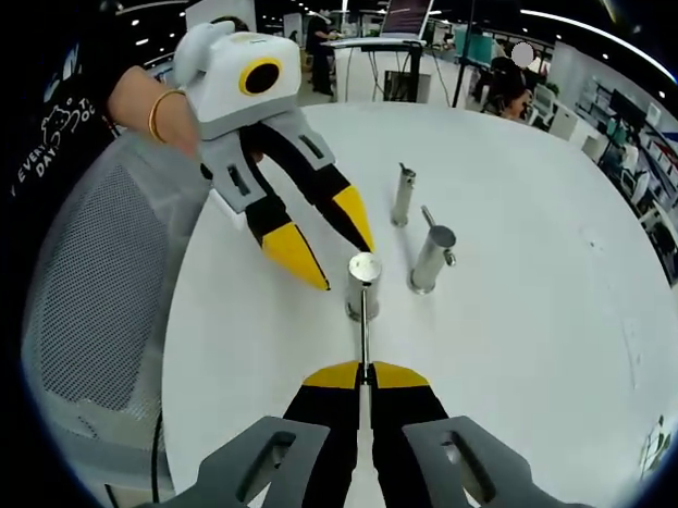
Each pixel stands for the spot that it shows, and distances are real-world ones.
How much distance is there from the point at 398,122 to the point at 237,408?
495 mm

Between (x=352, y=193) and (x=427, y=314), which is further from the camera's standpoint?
(x=427, y=314)

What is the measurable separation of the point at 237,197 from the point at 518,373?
25.2 centimetres

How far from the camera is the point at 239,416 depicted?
13.3 centimetres

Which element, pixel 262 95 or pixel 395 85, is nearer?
pixel 262 95

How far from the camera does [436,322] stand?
0.555ft

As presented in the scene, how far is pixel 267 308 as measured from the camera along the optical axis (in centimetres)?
18.7

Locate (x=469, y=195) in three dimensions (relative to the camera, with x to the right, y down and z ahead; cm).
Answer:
(16.7, -7.7, 25.7)

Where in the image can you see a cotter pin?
[364,326]

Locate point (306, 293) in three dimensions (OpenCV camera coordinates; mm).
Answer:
(-28, 33, 193)

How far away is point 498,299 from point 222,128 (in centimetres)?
26.2

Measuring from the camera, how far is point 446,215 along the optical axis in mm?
237

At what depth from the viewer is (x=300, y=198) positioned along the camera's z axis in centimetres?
26.4

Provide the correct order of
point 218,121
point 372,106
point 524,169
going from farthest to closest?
point 372,106 > point 524,169 > point 218,121

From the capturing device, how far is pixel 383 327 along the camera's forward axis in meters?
0.171

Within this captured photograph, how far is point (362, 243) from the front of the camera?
0.154 meters

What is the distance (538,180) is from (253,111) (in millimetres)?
451

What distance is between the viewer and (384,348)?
16.1 cm

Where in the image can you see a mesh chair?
(111, 299)
